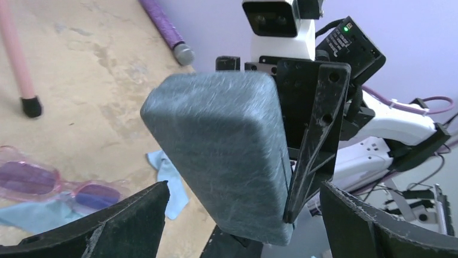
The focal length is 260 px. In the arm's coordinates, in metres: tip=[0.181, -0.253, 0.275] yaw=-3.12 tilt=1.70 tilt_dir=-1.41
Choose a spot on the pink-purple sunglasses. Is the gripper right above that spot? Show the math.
Pink-purple sunglasses: at (48, 184)
Spot straight below the gripper: (243, 186)
Error right in the image ≈ -0.077 m
Error up in the image ≈ 0.100 m
Image right, in the arm's axes = (cos(yaw), sin(yaw)) = (cos(-3.12), sin(-3.12)) = (-1.000, -0.022)
Image up, in the arm's axes = (-sin(yaw), cos(yaw)) = (0.022, -1.000)
Move = error right × image right + error up × image up = -0.077 × (-1.000, -0.022) + 0.100 × (0.022, -1.000) = (0.079, -0.098) m
New position = tip + move = (0.181, -0.253) + (0.079, -0.098) = (0.260, -0.351) m
Distance to move = √(0.079² + (-0.098)²) = 0.126 m
Lined up (within 0.02 m)? 0.126 ≥ 0.02, so no
